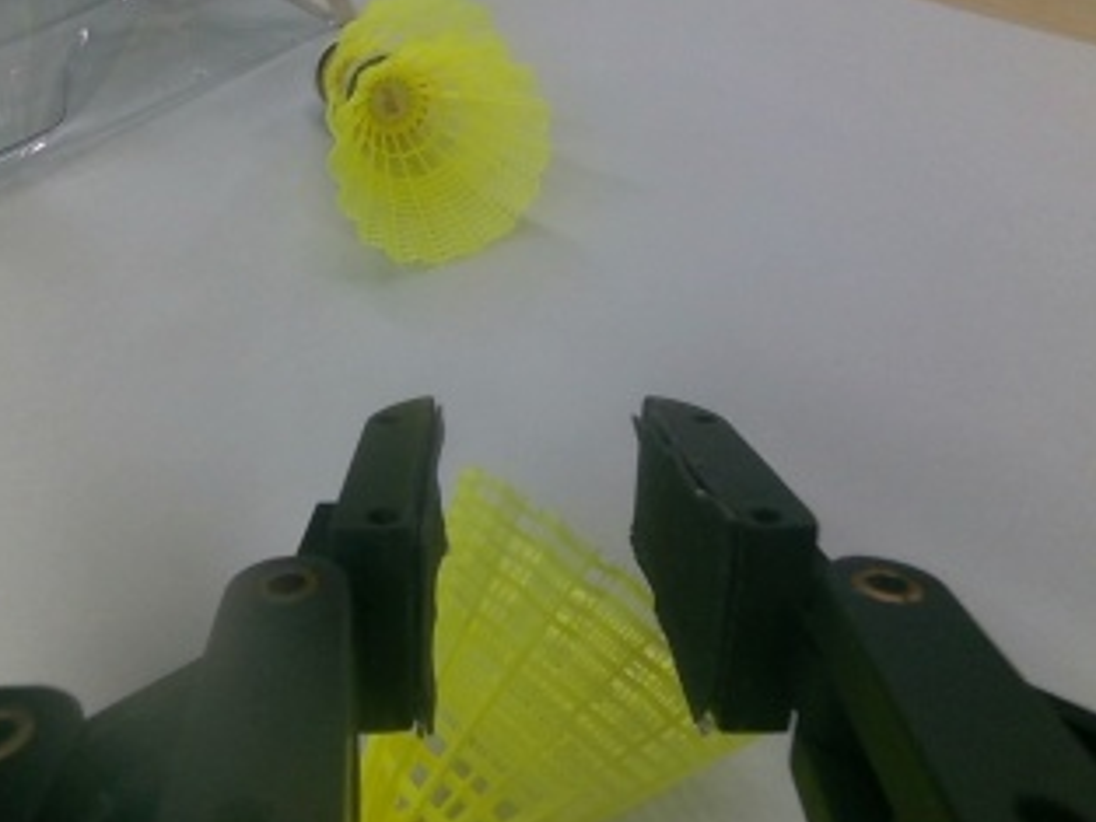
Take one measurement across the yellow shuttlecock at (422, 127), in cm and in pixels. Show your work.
Physical size ≈ 6.3 cm
Endpoints: (337, 137), (546, 113)
Apparent size = √((546 - 337)² + (137 - 113)²) = 210 px
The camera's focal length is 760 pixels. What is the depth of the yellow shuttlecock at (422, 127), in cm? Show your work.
Distance = focal length × physical size / apparent size = 760 × 6.3 / 210 = 22.8 cm
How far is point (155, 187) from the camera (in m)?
0.268
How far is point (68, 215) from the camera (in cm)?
26.2
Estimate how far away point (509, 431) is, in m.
0.192
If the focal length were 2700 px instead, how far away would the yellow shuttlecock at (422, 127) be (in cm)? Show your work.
Distance = focal length × physical size / apparent size = 2700 × 6.3 / 210 = 81.0 cm
